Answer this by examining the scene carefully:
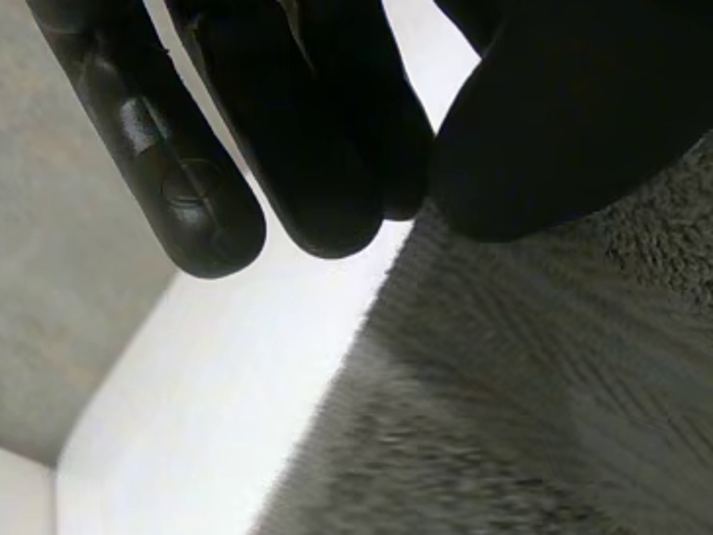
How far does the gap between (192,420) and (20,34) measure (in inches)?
13.45

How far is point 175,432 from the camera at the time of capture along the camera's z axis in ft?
1.770

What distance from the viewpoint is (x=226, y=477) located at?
450 mm

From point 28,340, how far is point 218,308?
0.699ft

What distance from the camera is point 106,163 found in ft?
2.219

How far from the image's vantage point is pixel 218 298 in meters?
0.609

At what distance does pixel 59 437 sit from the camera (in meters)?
0.730

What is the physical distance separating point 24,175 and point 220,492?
1.167ft

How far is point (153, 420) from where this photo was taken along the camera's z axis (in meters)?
0.583

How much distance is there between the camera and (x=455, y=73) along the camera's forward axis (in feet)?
1.580

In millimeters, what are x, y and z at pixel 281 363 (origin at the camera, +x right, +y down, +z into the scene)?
(-45, 58, 468)

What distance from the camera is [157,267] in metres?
0.718

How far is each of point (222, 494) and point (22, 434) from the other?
1.177 ft

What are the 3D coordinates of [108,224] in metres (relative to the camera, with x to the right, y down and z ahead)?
(-0.216, -0.038, 0.693)

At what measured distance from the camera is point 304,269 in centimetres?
51.2

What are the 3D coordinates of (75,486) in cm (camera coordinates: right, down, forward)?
(-22.7, 17.8, 64.3)
